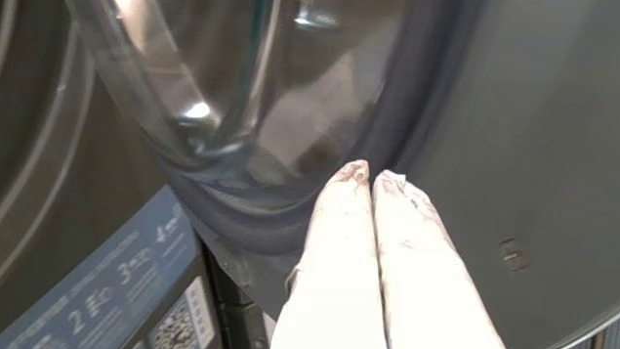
camera range to the spot at (171,256) = 66.3 cm.
lens-to-spot at (46,165) distance = 51.4 cm.
estimated 3D distance, the spot at (46,165) to the spot at (181,283) = 21.9 cm.
distance from the spot at (71,133) to the spot at (46,269) = 11.3 cm.
estimated depth of the spot at (20,277) = 46.9 cm.
